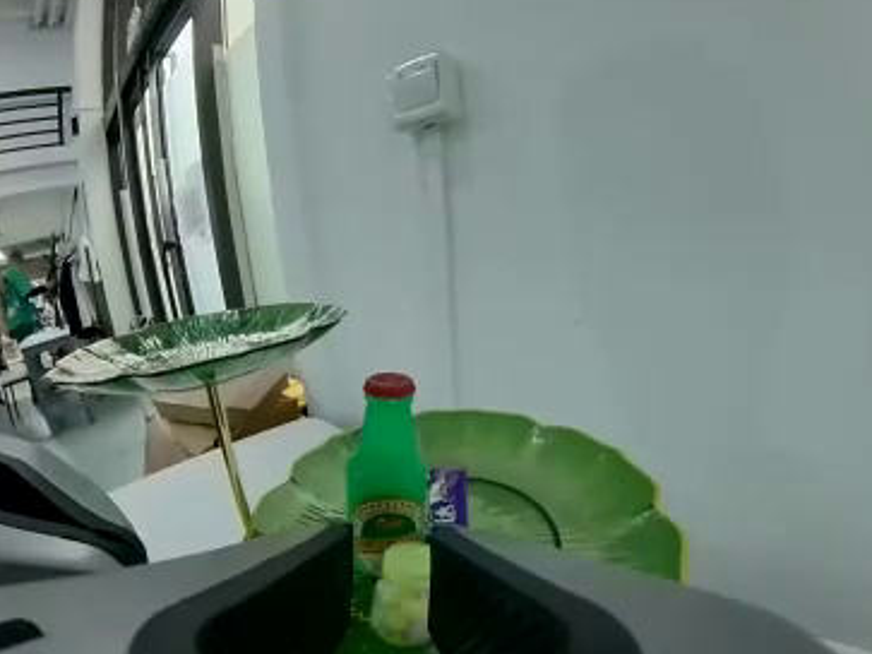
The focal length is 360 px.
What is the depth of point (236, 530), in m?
0.406
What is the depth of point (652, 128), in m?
0.270
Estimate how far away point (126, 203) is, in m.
2.828
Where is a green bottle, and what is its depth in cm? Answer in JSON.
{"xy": [387, 477], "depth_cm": 14.3}
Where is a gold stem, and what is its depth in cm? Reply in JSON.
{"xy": [217, 407], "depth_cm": 21.4}
